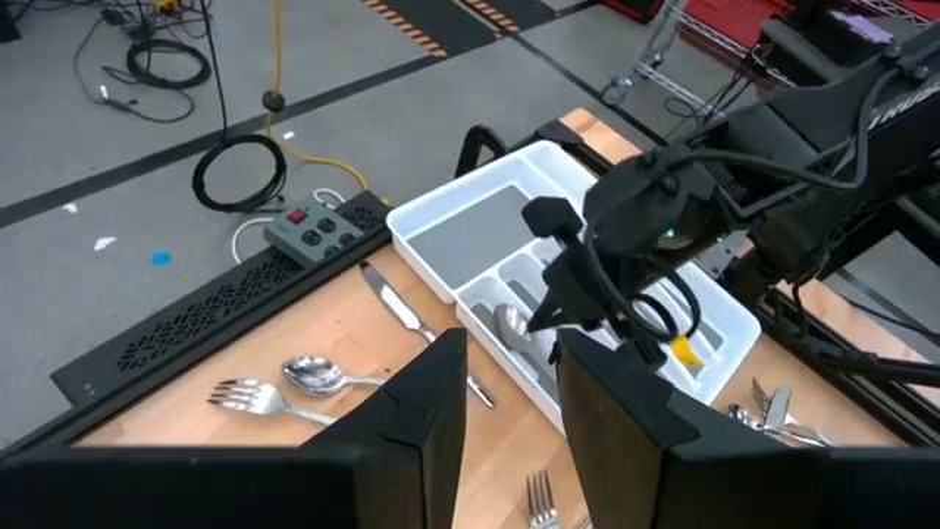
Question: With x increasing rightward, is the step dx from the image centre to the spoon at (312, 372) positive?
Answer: No.

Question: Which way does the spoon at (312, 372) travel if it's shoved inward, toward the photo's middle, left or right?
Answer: Right.

